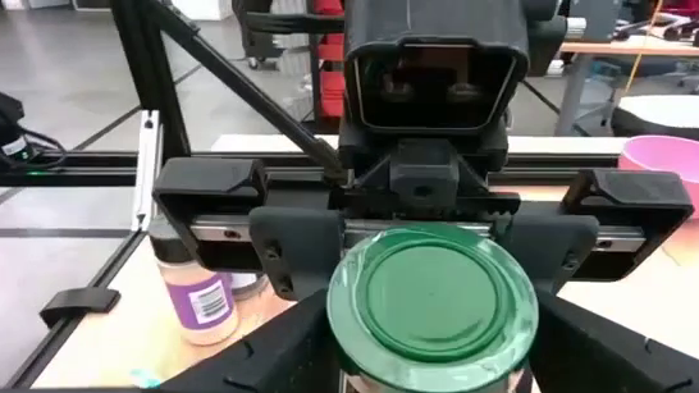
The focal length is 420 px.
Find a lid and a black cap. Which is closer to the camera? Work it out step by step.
Lid: at (434, 314), depth ≈ 8.5 cm
Black cap: at (173, 254), depth ≈ 29.6 cm
Compare the depths: 8.5 < 29.6
Closer: lid
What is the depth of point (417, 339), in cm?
8.1
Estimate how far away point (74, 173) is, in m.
0.569
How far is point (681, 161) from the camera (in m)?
0.561
